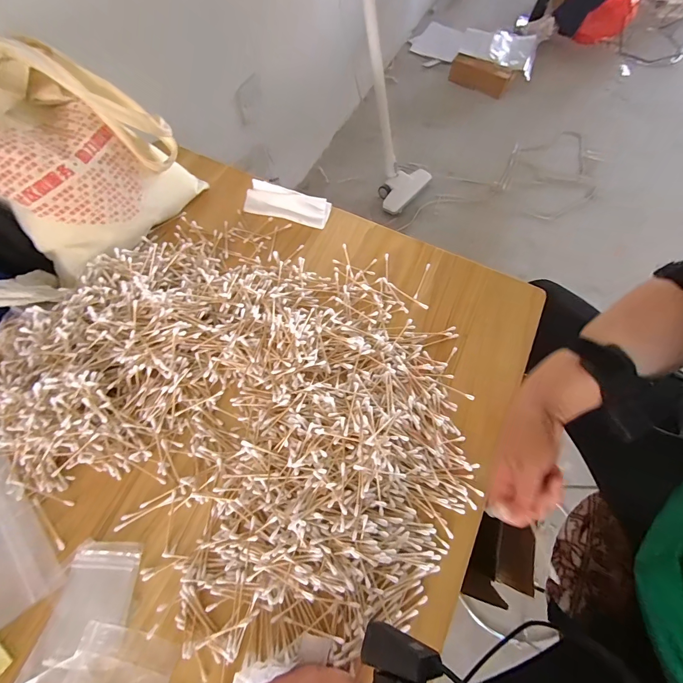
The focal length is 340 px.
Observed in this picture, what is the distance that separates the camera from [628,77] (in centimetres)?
155.4

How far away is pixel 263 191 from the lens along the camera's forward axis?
0.594 m

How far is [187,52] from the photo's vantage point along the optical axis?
3.226 feet

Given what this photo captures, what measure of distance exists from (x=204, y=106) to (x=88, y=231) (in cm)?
89.9

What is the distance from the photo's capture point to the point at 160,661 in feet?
1.189

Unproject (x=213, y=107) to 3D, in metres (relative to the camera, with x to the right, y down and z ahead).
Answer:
(-0.428, -0.779, 1.130)

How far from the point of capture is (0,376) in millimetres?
437

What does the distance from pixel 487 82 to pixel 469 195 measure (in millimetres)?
669

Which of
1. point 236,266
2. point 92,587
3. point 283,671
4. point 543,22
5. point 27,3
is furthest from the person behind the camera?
point 543,22

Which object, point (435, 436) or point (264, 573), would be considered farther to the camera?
point (435, 436)

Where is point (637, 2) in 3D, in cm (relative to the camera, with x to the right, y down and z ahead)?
(141.5, -162.2, 162.2)

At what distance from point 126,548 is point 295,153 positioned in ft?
4.107

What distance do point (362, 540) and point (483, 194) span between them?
130.1cm

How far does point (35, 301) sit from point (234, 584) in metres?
0.463

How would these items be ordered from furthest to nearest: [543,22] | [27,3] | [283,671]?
[543,22], [27,3], [283,671]

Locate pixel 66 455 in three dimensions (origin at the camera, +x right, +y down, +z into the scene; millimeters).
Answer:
(-343, 142, 423)

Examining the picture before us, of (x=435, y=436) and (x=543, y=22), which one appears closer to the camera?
(x=435, y=436)

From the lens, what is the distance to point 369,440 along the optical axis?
16.06 inches

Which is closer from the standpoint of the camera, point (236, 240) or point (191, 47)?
point (236, 240)

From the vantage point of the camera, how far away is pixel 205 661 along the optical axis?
0.364 m

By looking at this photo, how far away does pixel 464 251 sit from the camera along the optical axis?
1252mm

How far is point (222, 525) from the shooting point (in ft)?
1.348

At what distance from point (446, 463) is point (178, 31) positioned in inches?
49.79
